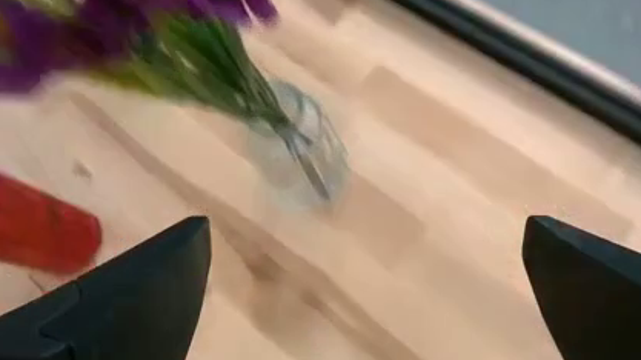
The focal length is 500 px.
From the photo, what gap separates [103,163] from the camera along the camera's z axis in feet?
1.367

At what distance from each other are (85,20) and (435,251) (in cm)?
28.0

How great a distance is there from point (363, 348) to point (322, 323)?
0.107 feet

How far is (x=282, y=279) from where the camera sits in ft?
1.193

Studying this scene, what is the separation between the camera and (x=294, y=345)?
0.348 metres

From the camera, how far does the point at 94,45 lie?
136 mm

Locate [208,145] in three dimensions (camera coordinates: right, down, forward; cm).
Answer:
(-9.1, -2.8, 40.7)

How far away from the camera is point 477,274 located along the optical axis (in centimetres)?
34.3

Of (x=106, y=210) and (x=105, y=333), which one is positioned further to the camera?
(x=106, y=210)

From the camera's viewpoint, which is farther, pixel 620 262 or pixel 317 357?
pixel 317 357

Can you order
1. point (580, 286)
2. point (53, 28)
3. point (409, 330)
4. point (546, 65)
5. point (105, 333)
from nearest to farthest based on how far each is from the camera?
point (105, 333) → point (580, 286) → point (53, 28) → point (409, 330) → point (546, 65)

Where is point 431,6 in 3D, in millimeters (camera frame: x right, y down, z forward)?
(92, -144, 405)

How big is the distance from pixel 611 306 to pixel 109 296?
0.251 feet

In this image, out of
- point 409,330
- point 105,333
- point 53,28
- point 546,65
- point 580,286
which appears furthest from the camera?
point 546,65

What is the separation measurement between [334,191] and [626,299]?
0.965 ft

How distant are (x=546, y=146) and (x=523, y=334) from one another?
0.135m

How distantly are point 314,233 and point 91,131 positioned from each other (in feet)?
0.707

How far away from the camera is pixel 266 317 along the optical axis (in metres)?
0.357

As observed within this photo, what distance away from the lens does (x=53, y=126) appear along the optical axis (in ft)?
1.432

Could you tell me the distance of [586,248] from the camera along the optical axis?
0.087m

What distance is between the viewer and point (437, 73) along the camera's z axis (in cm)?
39.6

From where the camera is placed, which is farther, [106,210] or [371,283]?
[106,210]

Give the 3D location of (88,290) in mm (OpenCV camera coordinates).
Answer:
(-32, 15, 71)
